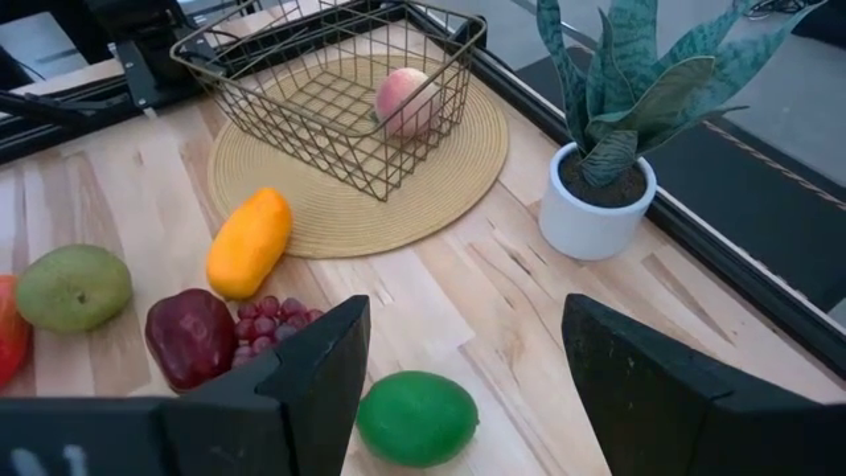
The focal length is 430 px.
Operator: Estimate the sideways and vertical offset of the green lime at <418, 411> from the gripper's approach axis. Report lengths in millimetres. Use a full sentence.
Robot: The sideways and vertical offset from the gripper's axis to the green lime at <418, 411> is 16 mm to the left and 154 mm down.
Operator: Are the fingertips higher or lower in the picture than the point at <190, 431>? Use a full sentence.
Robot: The fingertips are higher in the picture.
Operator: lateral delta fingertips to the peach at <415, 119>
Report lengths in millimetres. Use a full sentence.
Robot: The left/right gap between the gripper fingers and the peach at <415, 119> measures 23 mm to the left.
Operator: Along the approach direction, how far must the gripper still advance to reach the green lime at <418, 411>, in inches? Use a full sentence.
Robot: In the pointing direction, the distance still to close between the jaws and the green lime at <418, 411> is 5.3 in.
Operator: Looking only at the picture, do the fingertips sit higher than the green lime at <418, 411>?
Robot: Yes.
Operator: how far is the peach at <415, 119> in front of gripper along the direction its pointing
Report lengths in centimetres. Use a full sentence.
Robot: The along-axis distance from the fingertips to the peach at <415, 119> works out to 38.0 cm.
